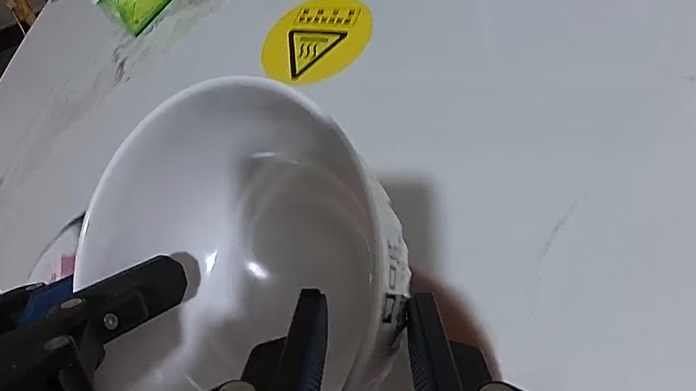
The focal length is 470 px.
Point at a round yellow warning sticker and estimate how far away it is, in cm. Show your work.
Location: (318, 36)
Endpoints: (261, 60), (372, 18)
Span in pixels = sqrt((372 - 261)^2 + (60 - 18)^2) = 119 px
Real span: about 9.9 cm
Depth = focal length * real span / span in pixels = 470 * 9.9 / 119 = 39.1 cm
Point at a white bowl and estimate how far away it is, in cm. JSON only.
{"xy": [237, 178], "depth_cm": 16.7}
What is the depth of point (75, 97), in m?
0.47
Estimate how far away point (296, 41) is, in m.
0.38
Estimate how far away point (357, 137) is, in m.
0.32
